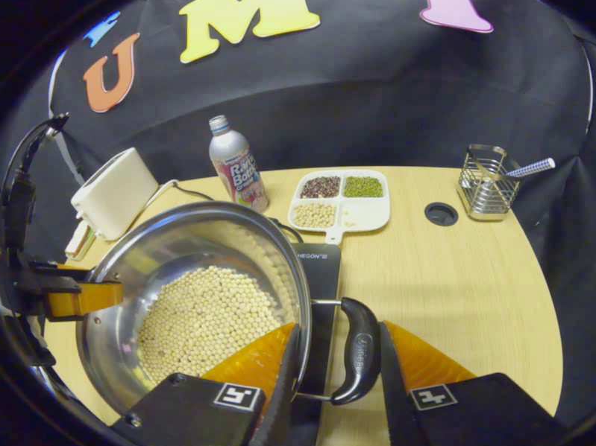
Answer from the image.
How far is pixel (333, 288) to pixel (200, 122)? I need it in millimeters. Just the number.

576

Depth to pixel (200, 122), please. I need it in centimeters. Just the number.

54.6

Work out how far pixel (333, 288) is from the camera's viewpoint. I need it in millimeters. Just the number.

225

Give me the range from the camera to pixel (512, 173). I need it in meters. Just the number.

0.219

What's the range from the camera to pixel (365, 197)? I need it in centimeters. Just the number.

36.6

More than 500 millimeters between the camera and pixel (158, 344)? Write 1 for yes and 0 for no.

0

